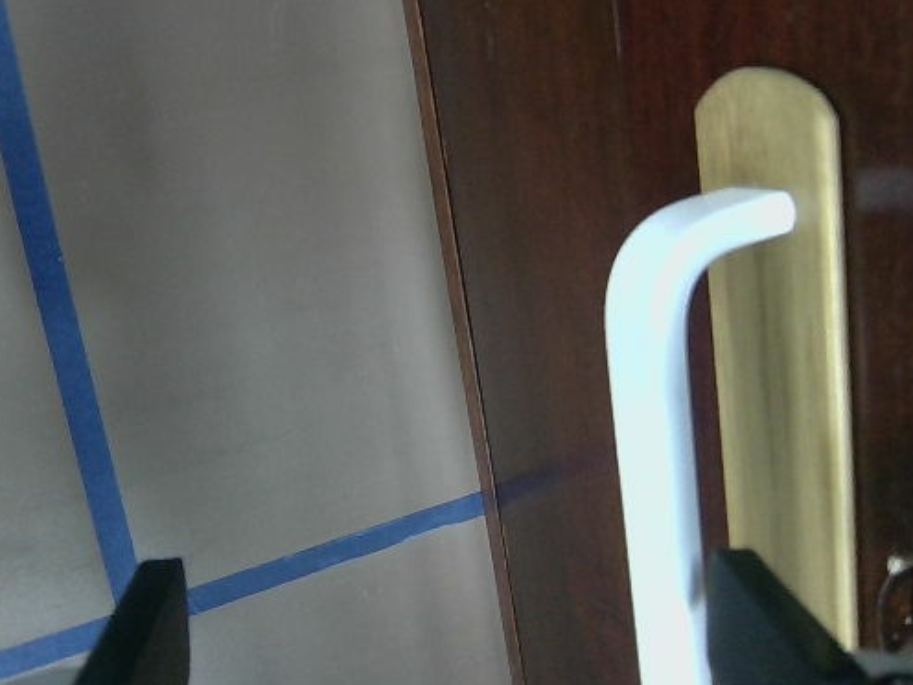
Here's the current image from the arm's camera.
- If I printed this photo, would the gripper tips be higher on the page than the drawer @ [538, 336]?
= no
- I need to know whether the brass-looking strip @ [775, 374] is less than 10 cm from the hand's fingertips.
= yes
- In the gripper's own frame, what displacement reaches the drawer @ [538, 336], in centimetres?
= right 3.5, up 2.6 and forward 9.7
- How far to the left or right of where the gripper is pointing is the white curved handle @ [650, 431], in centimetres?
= right 3.5
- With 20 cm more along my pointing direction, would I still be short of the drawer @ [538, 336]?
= no
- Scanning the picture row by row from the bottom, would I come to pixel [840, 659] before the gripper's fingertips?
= yes
